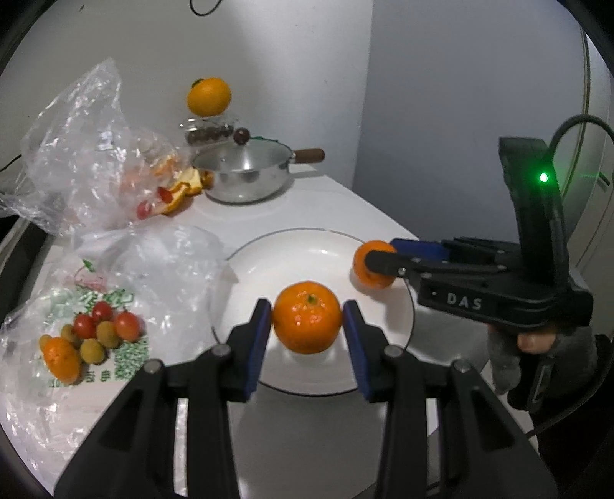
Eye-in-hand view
> Out of the point at (321, 52) and the mandarin near (307, 321), which one is the farther away?
the point at (321, 52)
> which is deeper the point at (188, 144) or the point at (418, 319)
the point at (188, 144)
> Does the point at (426, 180) sit beyond the 40cm mark from the camera?
yes
> Depth of the point at (497, 244) from the viewer?
14.6cm
> How far does the camera sit from the point at (393, 96)?
50.5cm
> Say the depth of the point at (493, 252).
13.5cm
> I want to know how far the mandarin near (307, 321) is from the point at (493, 252).
14.6cm
